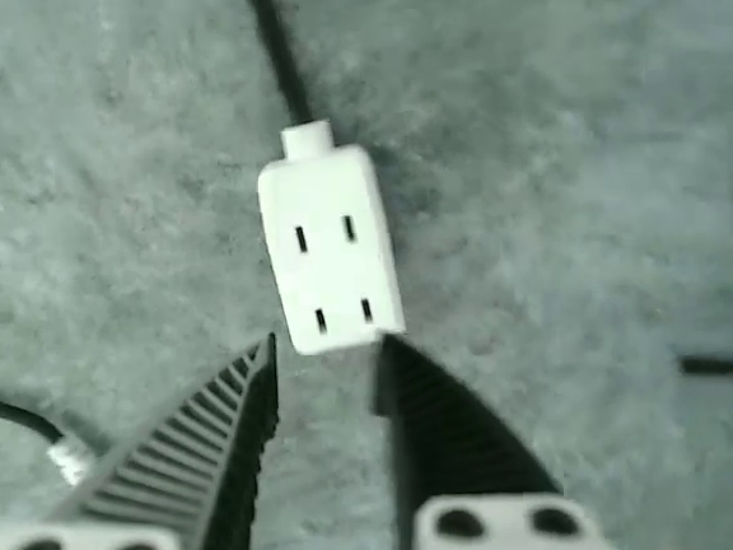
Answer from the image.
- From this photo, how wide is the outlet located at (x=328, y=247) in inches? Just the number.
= 1
